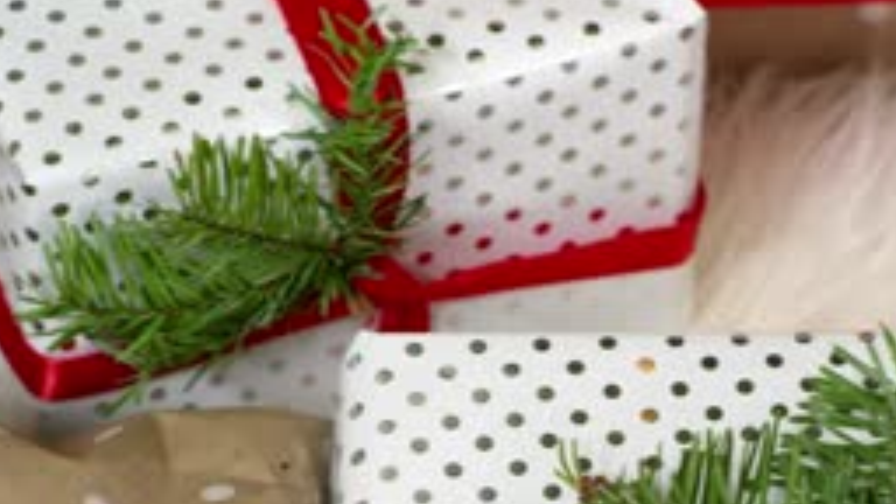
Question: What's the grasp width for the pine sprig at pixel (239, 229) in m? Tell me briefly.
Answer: 0.056 metres or so.

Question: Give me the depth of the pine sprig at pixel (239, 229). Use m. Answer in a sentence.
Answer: That's 1.158 metres.

